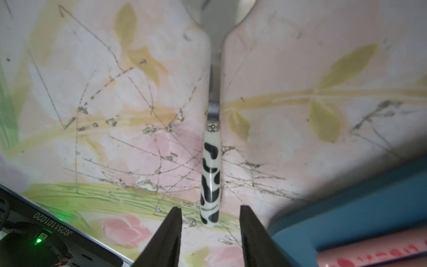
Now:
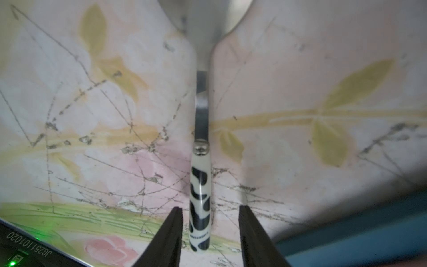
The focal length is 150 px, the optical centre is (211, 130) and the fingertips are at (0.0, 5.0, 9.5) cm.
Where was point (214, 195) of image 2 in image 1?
[223, 172]
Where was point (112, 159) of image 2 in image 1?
[134, 139]
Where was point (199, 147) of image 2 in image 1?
[211, 124]
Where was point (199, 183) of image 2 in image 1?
[211, 157]
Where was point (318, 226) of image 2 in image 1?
[317, 200]
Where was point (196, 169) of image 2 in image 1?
[208, 144]
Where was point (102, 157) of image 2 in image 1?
[124, 138]
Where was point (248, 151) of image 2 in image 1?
[253, 129]
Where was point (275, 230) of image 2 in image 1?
[278, 206]
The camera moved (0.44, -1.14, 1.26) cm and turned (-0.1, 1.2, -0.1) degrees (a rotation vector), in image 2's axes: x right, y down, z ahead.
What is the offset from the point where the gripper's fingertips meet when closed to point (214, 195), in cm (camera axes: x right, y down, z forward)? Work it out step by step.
In image 1: (223, 172)
Lens distortion: small
Without the rotation = (223, 172) rotated by (0.1, -1.2, 0.1) degrees = (220, 172)
Shift in y = 172 - 195 = -23 px
Pixels from centre = 172 - 130 = 42 px
Depth = (focal length × move down - pixels from centre × move ahead) / shift = (150 × (-1.14) - 42 × 1.26) / (-23) = (-171 - 52.92) / (-23) = -223.92 / (-23) = 9.7 cm
Right of the camera ≈ 0.2 cm
Down from the camera ≈ 4.0 cm
From the fingertips = (right, down, depth) - fingertips = (0.2, 4.0, 9.7) - (0.0, 5.0, 9.5) = (0.2, -1.0, 0.2) cm
Between the fingers? maybe
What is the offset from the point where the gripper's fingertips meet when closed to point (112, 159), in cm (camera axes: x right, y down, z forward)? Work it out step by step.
In image 1: (134, 139)
Lens distortion: small
Without the rotation = (134, 139) rotated by (0.1, -1.2, 0.1) degrees = (130, 139)
Shift in y = 139 - 159 = -20 px
Pixels from centre = 139 - 130 = 9 px
Depth = (focal length × move down - pixels from centre × move ahead) / shift = (150 × (-1.14) - 9 × 1.26) / (-20) = (-171 - 11.34) / (-20) = -182.34 / (-20) = 9.1 cm
Right of the camera ≈ -6.0 cm
Down from the camera ≈ 1.6 cm
From the fingertips = (right, down, depth) - fingertips = (-6.0, 1.6, 9.1) - (0.0, 5.0, 9.5) = (-6.0, -3.4, -0.4) cm
Between the fingers? no
